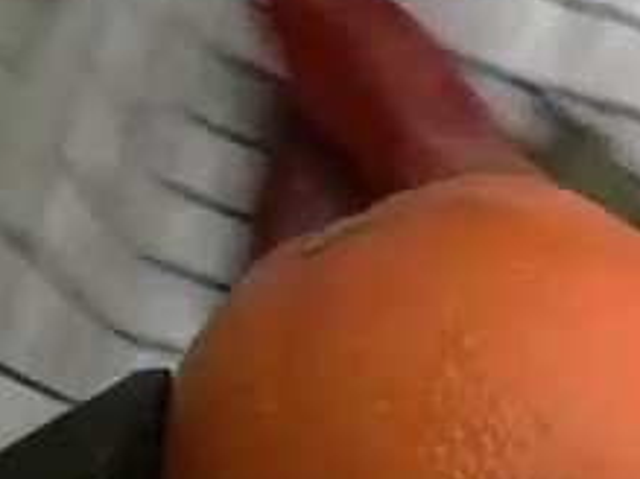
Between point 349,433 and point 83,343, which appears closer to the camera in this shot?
point 349,433

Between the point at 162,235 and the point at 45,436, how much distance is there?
22.3 cm

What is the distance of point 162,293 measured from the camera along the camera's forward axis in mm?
305

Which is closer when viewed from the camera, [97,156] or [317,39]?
[317,39]

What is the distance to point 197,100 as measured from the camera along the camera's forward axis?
1.057 ft

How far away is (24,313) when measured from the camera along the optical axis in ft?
0.972

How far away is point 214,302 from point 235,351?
219mm

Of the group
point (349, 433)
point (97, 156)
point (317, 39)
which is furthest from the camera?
point (97, 156)

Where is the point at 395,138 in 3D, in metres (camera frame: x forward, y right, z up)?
(0.270, 0.022, 0.028)

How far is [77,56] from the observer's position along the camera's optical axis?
12.56 inches

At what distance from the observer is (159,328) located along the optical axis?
0.990 ft

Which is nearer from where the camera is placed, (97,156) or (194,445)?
(194,445)

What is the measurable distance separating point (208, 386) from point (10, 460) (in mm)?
18

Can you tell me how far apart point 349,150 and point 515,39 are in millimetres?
102

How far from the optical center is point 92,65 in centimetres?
31.9

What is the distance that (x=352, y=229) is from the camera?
94mm

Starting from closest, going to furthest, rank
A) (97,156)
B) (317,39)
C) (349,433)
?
(349,433) → (317,39) → (97,156)

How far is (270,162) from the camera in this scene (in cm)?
29.1

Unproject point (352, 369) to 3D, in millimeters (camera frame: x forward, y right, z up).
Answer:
(80, 3, -11)

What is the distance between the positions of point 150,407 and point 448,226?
3.5cm

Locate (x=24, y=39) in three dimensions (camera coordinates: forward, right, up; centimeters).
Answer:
(31.8, -9.6, 6.5)

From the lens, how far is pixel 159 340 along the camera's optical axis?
0.987 feet

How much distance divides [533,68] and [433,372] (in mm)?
287
